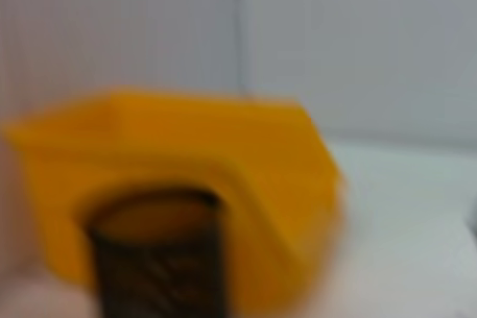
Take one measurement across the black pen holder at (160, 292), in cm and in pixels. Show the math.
Actual size ≈ 6.9 cm
Edges: (97, 294), (225, 284)
Apparent size = √((225 - 97)² + (294 - 284)²) = 128 px
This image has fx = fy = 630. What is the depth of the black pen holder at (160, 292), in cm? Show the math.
Depth = focal length × actual size / apparent size = 630 × 6.9 / 128 = 34.0 cm
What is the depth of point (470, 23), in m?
0.769
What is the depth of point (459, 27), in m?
0.774
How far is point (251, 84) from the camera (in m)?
0.895
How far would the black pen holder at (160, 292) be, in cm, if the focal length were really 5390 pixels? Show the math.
Depth = focal length × actual size / apparent size = 5390 × 6.9 / 128 = 290.6 cm
